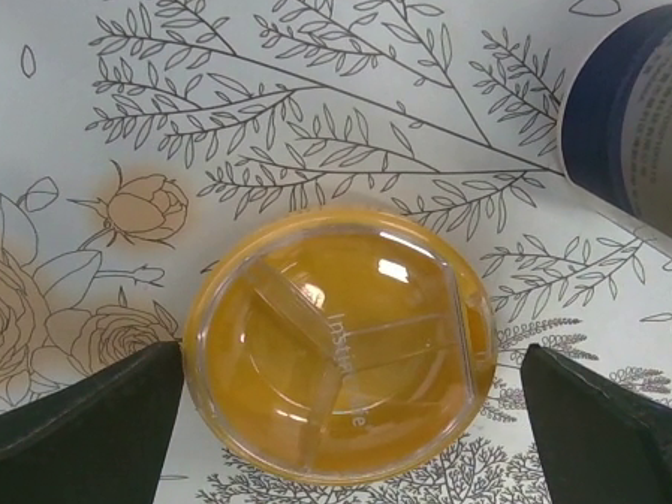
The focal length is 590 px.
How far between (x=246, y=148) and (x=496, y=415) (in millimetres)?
103

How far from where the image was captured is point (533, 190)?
146 mm

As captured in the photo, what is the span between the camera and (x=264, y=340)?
0.490 ft

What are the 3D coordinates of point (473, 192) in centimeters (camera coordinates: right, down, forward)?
(3.4, -1.5, 14.6)

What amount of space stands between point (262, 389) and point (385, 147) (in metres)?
0.069

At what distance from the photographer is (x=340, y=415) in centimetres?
15.3

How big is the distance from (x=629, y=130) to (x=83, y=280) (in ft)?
0.422

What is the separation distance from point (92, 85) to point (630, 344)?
155 mm

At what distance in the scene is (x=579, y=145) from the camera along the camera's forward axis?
0.415ft

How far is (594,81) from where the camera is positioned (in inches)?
4.84

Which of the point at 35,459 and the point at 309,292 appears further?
the point at 309,292

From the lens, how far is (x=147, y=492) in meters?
0.126

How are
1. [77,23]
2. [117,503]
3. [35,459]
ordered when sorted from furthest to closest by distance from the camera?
[77,23]
[117,503]
[35,459]

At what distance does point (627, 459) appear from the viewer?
3.46 inches

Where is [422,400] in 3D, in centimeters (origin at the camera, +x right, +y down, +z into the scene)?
(2.3, 3.9, 15.3)

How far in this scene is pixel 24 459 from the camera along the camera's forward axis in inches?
3.22

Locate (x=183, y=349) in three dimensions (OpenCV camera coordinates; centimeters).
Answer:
(-3.9, 2.5, 15.2)

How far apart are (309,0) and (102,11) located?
4.4 cm

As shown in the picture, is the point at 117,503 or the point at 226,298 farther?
the point at 226,298

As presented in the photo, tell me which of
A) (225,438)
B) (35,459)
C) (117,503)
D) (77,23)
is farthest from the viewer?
(225,438)

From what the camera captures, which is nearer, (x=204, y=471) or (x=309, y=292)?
(x=309, y=292)

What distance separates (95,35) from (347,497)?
142mm

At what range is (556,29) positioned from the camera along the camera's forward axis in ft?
0.439
